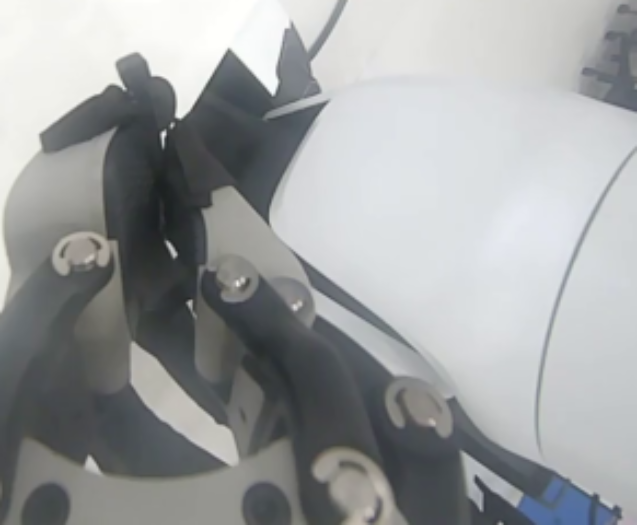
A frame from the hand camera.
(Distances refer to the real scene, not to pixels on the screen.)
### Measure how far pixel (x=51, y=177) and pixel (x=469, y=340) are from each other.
11.1 inches

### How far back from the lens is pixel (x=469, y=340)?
13.4 inches

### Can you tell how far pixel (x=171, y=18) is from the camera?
11.5 inches

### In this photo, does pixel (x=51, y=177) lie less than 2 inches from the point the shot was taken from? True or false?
false

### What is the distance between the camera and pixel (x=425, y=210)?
14.1 inches

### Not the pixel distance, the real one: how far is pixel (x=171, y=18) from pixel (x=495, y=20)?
91.1 inches

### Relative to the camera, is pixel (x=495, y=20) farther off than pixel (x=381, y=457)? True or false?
true

